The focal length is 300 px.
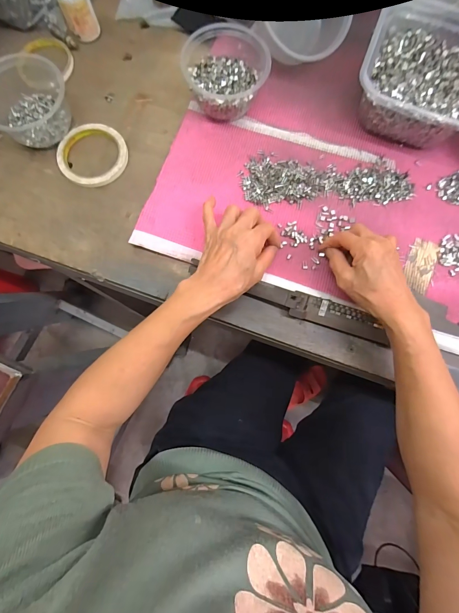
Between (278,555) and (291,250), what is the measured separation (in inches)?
13.01

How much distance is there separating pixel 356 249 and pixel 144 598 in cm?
35.0

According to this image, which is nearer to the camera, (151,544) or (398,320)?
(151,544)

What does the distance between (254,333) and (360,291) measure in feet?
0.46

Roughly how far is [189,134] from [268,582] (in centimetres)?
52.2

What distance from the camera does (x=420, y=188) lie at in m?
0.42

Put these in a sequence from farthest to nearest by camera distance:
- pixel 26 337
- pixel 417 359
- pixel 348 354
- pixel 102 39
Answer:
pixel 26 337
pixel 102 39
pixel 348 354
pixel 417 359

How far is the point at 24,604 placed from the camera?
0.16 metres

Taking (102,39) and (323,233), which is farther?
(102,39)

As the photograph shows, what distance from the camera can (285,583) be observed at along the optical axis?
247 mm

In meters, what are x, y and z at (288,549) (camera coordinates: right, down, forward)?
(0.055, 0.225, 0.275)

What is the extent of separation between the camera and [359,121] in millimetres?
432

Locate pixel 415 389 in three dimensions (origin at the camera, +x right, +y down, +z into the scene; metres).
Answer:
(0.191, 0.085, 0.305)

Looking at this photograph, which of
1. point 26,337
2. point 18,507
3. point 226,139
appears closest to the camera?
point 18,507

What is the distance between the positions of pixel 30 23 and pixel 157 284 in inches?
18.58

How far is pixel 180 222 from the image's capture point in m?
0.41

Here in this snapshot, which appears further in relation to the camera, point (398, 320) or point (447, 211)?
point (447, 211)

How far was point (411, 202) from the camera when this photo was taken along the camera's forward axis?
418mm

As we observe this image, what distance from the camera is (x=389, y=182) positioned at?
0.41 metres

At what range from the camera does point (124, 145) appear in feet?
1.43

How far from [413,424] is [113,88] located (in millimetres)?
614

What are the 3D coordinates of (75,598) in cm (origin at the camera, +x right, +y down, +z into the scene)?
(-8.8, 16.6, 17.0)

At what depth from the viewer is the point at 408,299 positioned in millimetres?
318
